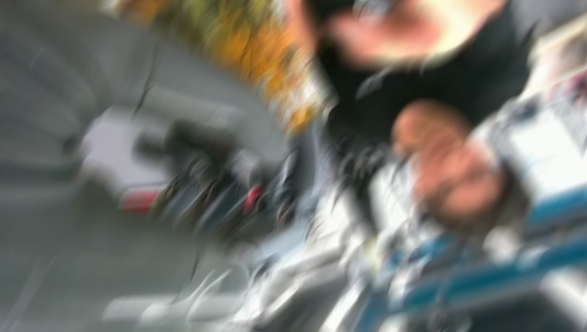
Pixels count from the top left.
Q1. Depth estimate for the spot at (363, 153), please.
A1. About 2.05 m.

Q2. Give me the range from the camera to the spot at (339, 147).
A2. It's about 2.02 m away.

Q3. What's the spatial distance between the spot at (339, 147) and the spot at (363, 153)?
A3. Roughly 0.17 m in a straight line.

